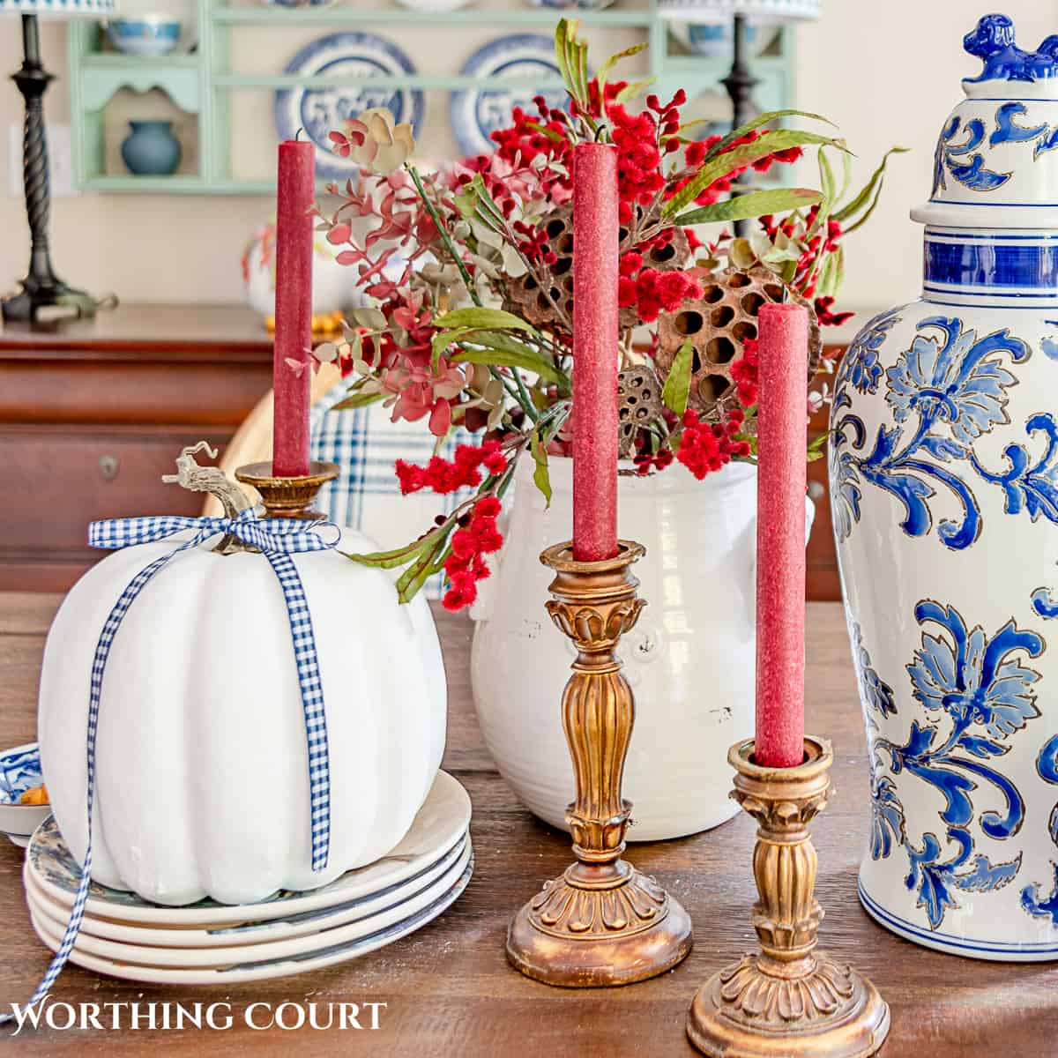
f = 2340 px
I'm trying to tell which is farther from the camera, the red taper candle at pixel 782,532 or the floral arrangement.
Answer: floral arrangement
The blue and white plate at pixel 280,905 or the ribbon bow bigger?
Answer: ribbon bow
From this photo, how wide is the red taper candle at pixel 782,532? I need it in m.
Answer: 0.02
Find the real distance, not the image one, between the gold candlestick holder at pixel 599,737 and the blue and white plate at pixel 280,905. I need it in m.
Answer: 0.21
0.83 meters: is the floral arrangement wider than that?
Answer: No
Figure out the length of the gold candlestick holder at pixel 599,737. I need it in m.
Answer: 0.24
